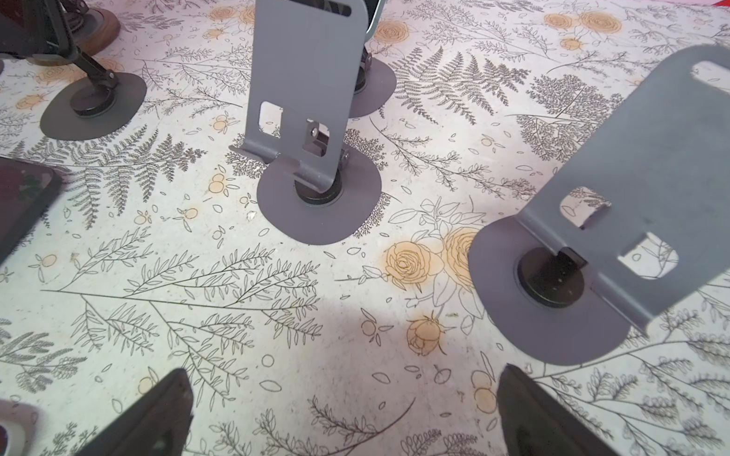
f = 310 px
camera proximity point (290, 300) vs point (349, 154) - point (290, 300)
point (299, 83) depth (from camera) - 15cm
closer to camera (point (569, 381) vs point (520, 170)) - point (569, 381)
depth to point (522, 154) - 24cm
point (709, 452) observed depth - 16cm
